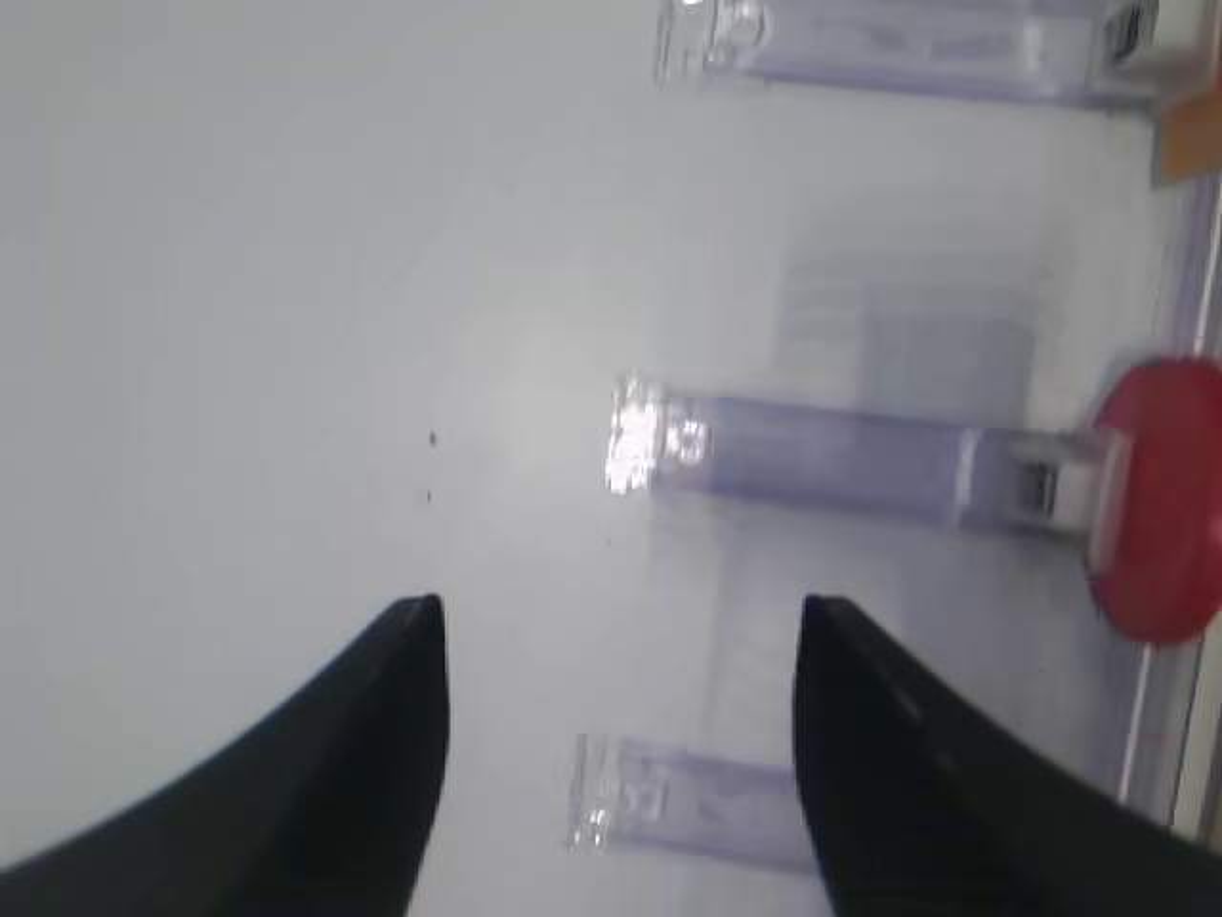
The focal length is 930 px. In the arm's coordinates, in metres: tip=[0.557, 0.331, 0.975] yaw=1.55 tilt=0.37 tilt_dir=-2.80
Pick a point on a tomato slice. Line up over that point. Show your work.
Tomato slice: pixel (1154, 495)
Going straight down, the gripper lands at: (691, 478)
Gap right in the picture ≈ 0.123 m
Gap up in the picture ≈ 0.002 m
Picture right, in the arm's axes = (cos(yaw), sin(yaw)) = (cos(1.55), sin(1.55)) = (0.021, 1.000)
Picture up, in the arm's axes = (-sin(yaw), cos(yaw)) = (-1.000, 0.021)
Move = gap right × picture right + gap up × picture up = 0.123 × (0.021, 1.000) + 0.002 × (-1.000, 0.021) = (0.001, 0.123) m
Target = tip + move = (0.557, 0.331) + (0.001, 0.123) = (0.558, 0.454) m
Distance to move = √(0.001² + 0.123²) = 0.123 m
Lined up already (within 0.02 m)? 0.123 ≥ 0.02, so no
